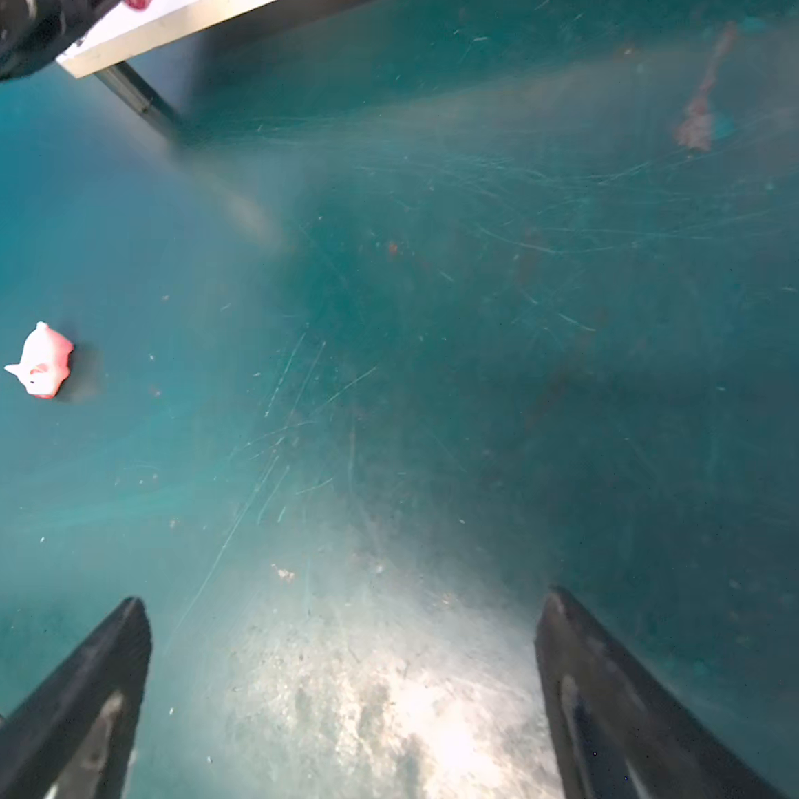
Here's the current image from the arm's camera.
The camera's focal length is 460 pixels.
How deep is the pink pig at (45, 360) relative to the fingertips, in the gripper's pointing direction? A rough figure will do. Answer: about 9 inches
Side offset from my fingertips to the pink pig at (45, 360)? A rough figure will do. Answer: left by 8 inches
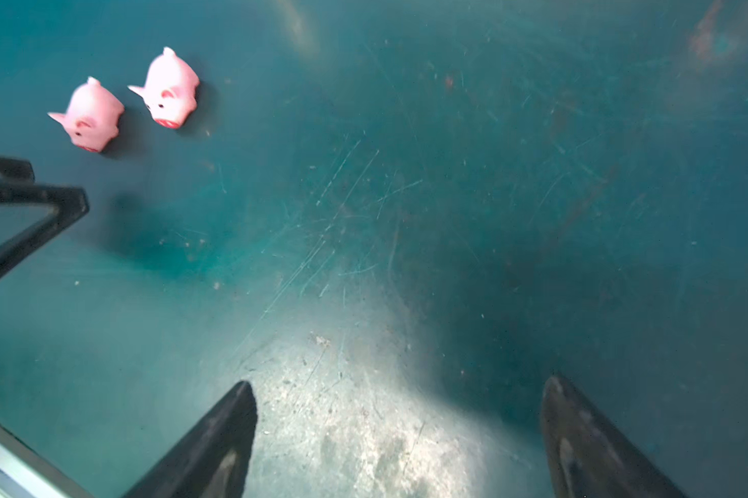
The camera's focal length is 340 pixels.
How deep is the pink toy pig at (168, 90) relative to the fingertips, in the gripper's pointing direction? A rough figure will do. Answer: about 7 inches
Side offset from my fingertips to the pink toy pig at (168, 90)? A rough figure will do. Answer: left by 6 inches
